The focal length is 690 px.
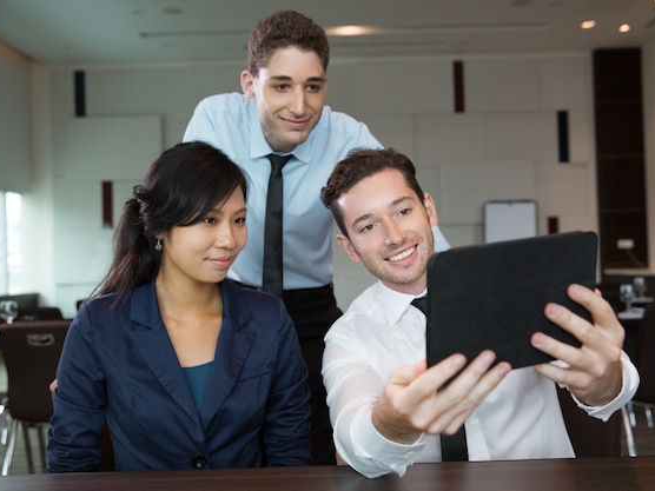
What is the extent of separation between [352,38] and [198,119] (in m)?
6.62

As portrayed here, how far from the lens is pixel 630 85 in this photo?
30.3 feet

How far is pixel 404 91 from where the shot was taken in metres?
9.37

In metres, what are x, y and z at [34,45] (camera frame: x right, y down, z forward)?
(-3.65, -2.50, 8.60)

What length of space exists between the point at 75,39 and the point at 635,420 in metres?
7.29

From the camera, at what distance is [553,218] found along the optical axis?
934 cm

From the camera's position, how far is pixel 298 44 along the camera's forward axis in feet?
6.27

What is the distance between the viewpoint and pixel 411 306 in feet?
4.90

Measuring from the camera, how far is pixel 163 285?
170cm

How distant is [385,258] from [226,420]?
50 cm

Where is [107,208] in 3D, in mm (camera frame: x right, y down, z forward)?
(-2978, -495, 9344)

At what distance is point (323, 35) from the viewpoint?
198 centimetres

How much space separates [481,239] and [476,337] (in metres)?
8.66

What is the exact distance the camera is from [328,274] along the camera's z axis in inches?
91.4

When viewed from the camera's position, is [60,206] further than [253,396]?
Yes

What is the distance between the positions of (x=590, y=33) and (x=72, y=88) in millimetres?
6871

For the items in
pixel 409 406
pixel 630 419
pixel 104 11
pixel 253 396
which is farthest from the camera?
pixel 104 11

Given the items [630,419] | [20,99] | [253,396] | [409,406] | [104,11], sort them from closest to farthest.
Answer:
1. [409,406]
2. [253,396]
3. [630,419]
4. [104,11]
5. [20,99]

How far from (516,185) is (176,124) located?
186 inches

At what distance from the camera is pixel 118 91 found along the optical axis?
372 inches

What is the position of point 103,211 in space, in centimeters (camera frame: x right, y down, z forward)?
(-304, -46, 933)

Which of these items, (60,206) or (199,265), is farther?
(60,206)

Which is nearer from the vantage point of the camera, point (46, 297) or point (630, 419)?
point (630, 419)
